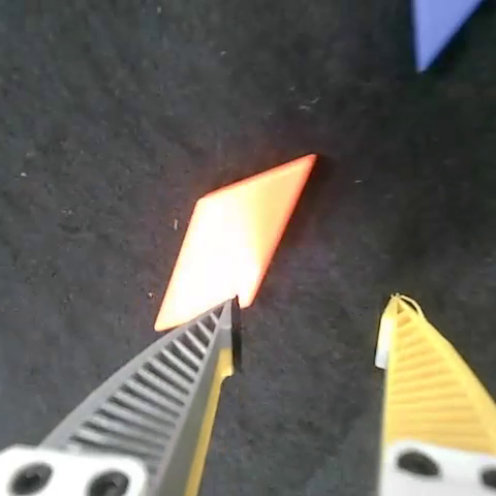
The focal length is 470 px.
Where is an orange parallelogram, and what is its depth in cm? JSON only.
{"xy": [236, 237], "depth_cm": 14.6}
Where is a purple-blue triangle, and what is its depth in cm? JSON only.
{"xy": [439, 26], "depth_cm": 11.1}
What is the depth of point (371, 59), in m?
0.122
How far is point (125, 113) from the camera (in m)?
0.144
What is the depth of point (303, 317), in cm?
15.8
